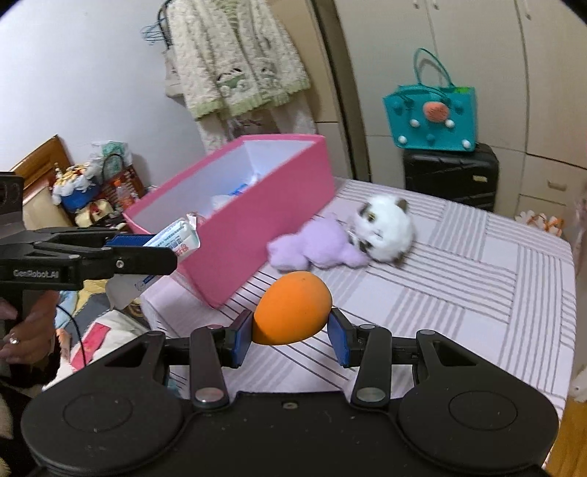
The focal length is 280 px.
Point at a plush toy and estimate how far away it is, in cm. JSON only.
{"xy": [323, 244], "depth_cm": 32.4}
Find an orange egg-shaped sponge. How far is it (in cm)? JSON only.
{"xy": [294, 307], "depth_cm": 13.9}
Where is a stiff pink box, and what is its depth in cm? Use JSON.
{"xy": [290, 166], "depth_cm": 35.3}
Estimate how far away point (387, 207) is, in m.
0.28
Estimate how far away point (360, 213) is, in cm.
29.6
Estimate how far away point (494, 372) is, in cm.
5.4
